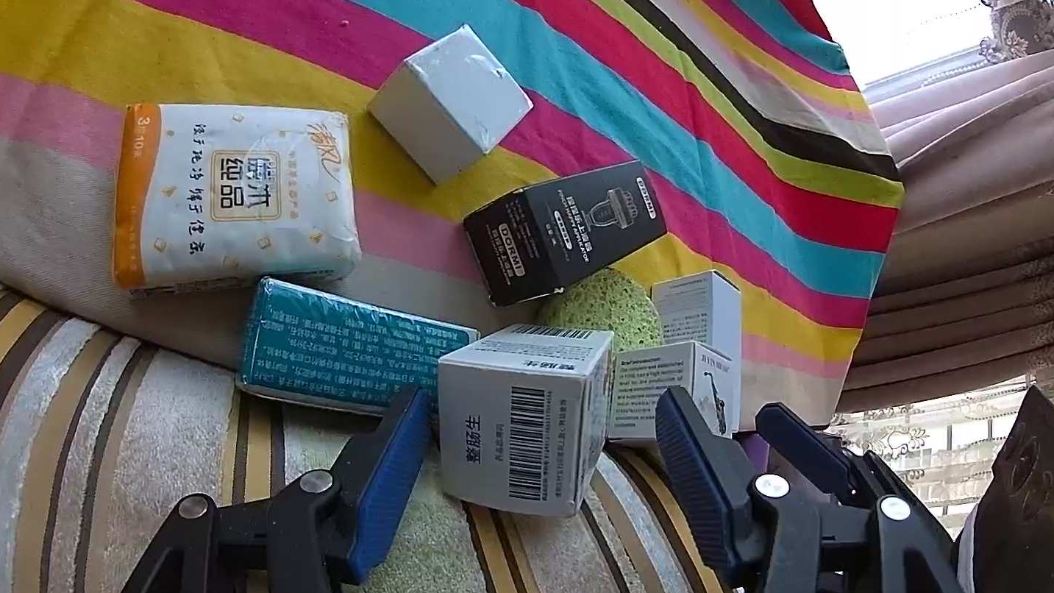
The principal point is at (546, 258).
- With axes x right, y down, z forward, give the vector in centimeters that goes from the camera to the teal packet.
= [-5.8, 1.9, 10.7]
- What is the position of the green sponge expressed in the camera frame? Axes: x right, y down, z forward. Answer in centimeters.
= [2.9, 1.2, 20.5]
